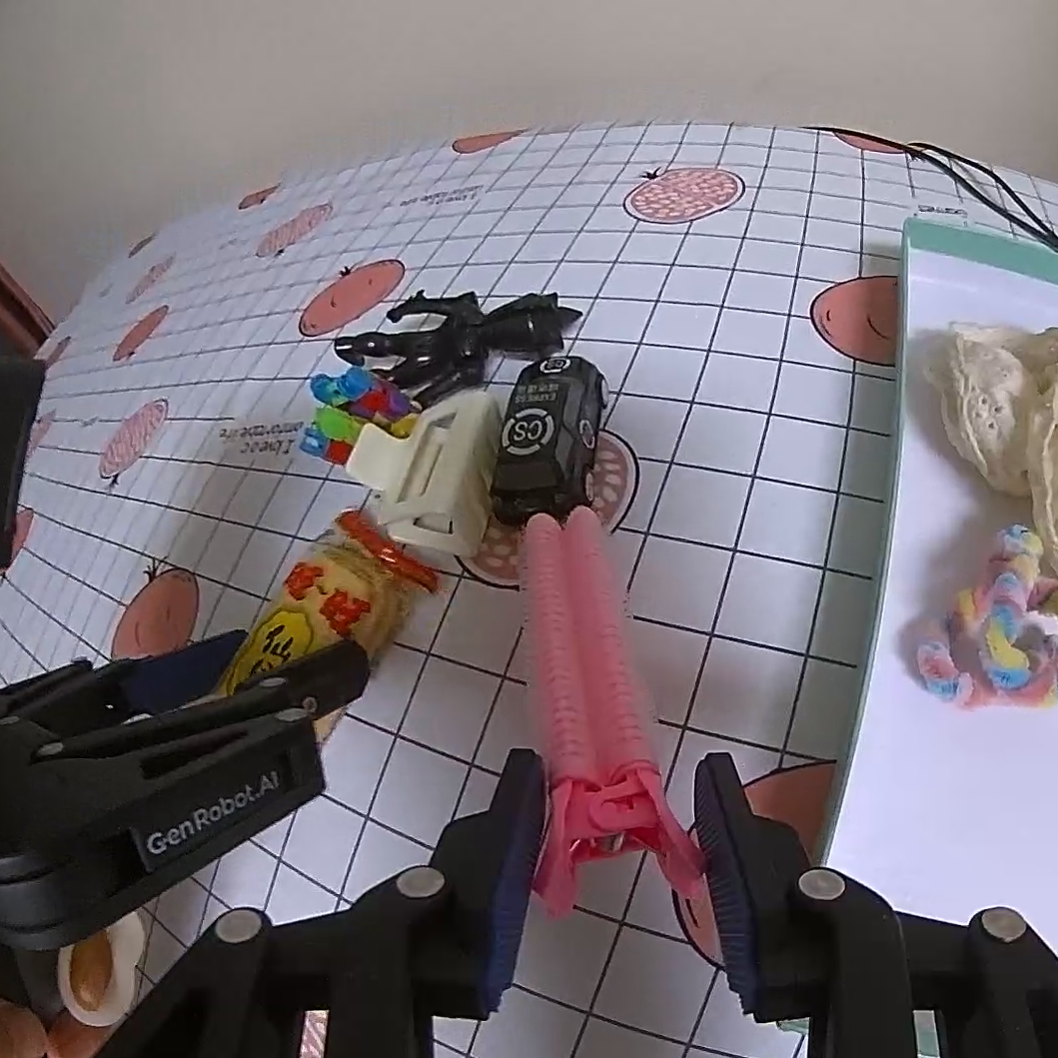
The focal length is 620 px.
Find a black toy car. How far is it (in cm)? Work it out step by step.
Location: (553, 409)
Endpoints: (500, 434), (594, 449)
Span in pixels = √((594 − 500)² + (449 − 434)²) = 95 px
Physical span ≈ 3.2 cm
Depth = focal length × physical span / span in pixels = 620 × 3.2 / 95 = 20.9 cm
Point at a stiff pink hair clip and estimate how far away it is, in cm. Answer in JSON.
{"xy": [609, 806], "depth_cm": 11.4}
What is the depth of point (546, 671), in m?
0.13
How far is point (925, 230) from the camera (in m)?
0.20
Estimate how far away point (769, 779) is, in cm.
16.1
